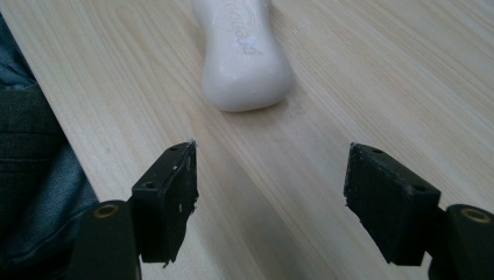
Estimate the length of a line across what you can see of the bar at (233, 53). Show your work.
Physical size ≈ 4.2 cm
Edges: (205, 57), (281, 48)
Size in the image = √((281 - 205)² + (57 - 48)²) = 77 px
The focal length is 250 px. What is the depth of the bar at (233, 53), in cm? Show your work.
Distance = focal length × physical size / size in the image = 250 × 4.2 / 77 = 13.6 cm
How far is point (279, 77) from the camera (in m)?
0.134
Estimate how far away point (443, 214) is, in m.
0.065
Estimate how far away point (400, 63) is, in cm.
16.6
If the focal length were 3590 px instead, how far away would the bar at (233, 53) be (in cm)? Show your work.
Distance = focal length × physical size / size in the image = 3590 × 4.2 / 77 = 195.8 cm
